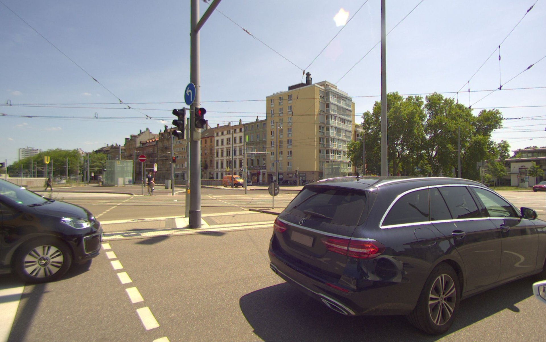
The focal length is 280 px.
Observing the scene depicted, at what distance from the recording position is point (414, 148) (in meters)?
61.0

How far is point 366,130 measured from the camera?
6461 cm

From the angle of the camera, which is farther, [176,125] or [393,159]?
[393,159]

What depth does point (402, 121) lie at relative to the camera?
54.9 metres

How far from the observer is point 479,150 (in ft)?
200

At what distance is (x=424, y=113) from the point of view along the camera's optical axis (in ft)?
219

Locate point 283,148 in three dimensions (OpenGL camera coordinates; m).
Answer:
(2.27, 6.08, -70.89)

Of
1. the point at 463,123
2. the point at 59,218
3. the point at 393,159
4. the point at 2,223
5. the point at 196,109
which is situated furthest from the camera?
the point at 393,159

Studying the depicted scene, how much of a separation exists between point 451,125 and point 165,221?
214ft

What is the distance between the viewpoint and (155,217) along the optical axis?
387 inches

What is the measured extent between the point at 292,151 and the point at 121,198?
53.5 m

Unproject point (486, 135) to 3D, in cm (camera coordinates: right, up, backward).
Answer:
(4728, 803, -6264)

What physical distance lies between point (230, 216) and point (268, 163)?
64.9 metres

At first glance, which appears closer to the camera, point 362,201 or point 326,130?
point 362,201

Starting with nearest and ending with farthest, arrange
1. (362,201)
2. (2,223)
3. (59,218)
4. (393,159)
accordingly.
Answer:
(362,201) < (2,223) < (59,218) < (393,159)

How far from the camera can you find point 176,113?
7608 mm

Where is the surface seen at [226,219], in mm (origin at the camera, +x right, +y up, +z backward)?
(-1569, -1423, -9065)

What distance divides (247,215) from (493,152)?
70.9 metres

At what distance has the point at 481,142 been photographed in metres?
61.0

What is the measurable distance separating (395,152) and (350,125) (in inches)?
823

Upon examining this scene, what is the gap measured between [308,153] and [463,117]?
38.7 meters

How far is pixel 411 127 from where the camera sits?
183ft

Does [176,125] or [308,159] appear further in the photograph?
[308,159]
